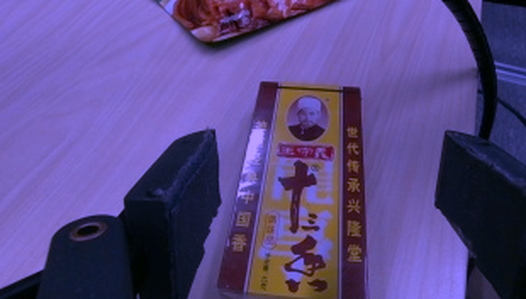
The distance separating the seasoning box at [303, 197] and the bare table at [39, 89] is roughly 198 mm.
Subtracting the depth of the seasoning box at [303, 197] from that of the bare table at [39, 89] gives 89 mm.
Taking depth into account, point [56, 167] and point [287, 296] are 151 mm apart.
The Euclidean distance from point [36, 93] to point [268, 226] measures 191 mm.
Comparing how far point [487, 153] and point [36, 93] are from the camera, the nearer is point [487, 153].
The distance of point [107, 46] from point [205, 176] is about 231 mm.
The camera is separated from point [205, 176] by 91 mm.
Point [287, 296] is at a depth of 142 mm.
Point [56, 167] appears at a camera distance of 215 mm.
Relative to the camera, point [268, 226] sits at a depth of 158 mm.
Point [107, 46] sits 280 mm from the camera.
